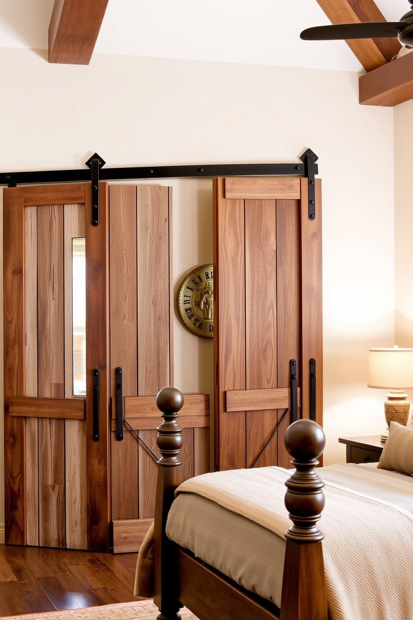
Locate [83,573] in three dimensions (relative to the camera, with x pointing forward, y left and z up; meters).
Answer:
(3.52, 0.67, -1.45)

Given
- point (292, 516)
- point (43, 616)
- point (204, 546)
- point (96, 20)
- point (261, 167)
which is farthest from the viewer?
point (261, 167)

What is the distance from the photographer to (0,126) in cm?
409

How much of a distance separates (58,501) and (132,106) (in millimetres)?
2572

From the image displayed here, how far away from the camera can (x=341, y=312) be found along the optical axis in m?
4.49

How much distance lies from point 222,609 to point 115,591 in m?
1.25

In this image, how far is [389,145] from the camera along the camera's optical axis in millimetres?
4582

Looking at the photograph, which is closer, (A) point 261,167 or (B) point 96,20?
(B) point 96,20

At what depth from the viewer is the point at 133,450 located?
4.04 m

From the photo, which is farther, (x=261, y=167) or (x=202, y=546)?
(x=261, y=167)

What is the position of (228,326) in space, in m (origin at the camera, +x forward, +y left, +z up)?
(4.08, -0.14, -0.11)

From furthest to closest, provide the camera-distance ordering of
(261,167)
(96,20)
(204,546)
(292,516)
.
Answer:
1. (261,167)
2. (96,20)
3. (204,546)
4. (292,516)

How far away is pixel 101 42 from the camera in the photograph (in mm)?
4117

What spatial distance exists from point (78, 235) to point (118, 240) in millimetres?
258

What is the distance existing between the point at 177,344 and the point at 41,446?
3.54 feet

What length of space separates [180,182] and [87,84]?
0.86 metres

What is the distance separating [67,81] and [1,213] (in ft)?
3.13

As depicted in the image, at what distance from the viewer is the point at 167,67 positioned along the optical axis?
4.25 m

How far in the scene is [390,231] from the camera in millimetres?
4586

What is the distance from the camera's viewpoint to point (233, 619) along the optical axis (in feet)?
6.91

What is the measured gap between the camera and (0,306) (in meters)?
4.16

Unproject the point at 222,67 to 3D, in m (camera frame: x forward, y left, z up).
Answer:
(4.32, -0.11, 1.64)

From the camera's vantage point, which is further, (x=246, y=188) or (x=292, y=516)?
(x=246, y=188)
